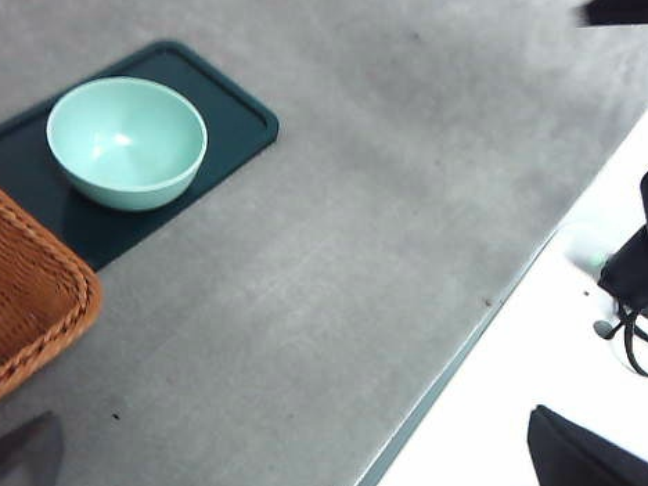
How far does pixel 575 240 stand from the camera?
609 mm

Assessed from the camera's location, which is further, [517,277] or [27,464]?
[517,277]

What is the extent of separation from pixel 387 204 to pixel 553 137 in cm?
23.1

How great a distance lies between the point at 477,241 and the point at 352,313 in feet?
0.499

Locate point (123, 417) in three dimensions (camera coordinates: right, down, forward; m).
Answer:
(-0.136, 0.119, 0.418)

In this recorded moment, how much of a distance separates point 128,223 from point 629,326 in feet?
1.425

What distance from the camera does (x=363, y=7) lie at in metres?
0.763

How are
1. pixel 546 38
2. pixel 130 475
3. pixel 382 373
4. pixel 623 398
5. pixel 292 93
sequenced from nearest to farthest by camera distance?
pixel 130 475 → pixel 382 373 → pixel 623 398 → pixel 292 93 → pixel 546 38

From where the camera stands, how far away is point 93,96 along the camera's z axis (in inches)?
20.55

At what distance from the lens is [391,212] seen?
582 millimetres

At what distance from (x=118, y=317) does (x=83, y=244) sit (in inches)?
2.79

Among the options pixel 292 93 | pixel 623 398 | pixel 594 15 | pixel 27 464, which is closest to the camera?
pixel 27 464

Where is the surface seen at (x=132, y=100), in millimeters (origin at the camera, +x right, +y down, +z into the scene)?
(-164, -122, 540)

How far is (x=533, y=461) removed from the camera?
0.393 ft

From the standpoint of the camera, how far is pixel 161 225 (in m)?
0.517

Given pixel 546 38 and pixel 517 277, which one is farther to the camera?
pixel 546 38

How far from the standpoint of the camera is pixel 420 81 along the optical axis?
706mm

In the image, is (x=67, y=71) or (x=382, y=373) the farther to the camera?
(x=67, y=71)

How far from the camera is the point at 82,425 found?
0.409 m

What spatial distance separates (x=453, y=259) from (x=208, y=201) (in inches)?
8.77

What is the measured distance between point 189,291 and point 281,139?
0.195 m

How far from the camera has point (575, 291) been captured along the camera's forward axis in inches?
22.46

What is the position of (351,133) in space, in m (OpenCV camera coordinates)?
(0.027, -0.109, 0.633)
